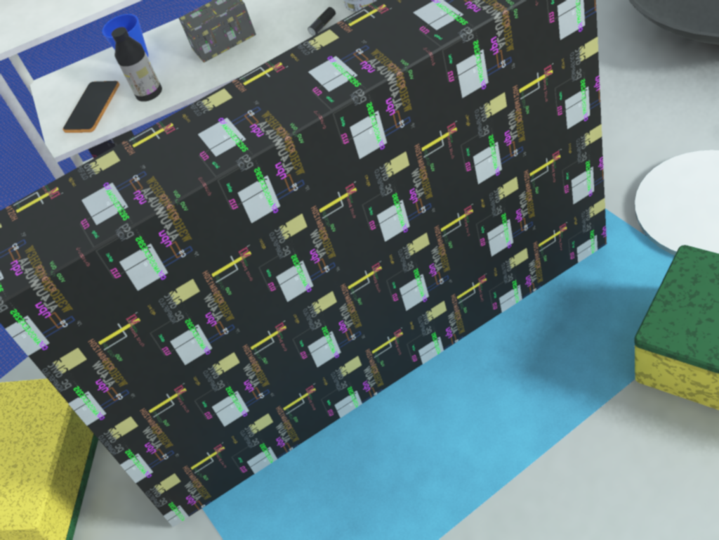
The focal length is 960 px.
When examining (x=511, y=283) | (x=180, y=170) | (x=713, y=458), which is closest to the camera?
(x=180, y=170)

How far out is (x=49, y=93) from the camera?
201.3cm

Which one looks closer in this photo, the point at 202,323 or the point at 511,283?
the point at 202,323

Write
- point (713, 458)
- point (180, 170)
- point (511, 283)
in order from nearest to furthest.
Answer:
point (180, 170) < point (713, 458) < point (511, 283)

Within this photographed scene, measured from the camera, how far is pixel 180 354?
0.434 metres

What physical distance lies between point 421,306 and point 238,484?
138 mm

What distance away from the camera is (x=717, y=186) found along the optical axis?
1.868 ft

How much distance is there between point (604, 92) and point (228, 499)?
36.6 cm

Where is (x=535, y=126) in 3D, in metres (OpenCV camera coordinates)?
(0.086, -0.070, 0.468)

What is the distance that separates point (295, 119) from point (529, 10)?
0.115 m

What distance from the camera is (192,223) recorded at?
39.2cm

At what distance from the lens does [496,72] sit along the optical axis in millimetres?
432

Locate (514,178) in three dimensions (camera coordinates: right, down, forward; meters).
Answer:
(0.078, -0.046, 0.483)

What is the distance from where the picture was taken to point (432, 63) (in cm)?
40.9

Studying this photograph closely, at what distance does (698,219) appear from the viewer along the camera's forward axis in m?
0.557

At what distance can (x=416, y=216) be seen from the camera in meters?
0.462

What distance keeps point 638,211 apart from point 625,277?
47 mm

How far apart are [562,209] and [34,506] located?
31.9 centimetres

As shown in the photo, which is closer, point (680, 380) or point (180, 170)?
point (180, 170)

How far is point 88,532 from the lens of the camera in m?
0.519

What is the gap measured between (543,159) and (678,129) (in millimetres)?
171

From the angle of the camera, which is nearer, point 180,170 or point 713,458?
point 180,170

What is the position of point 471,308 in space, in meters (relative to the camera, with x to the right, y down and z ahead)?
(0.062, 0.021, 0.531)
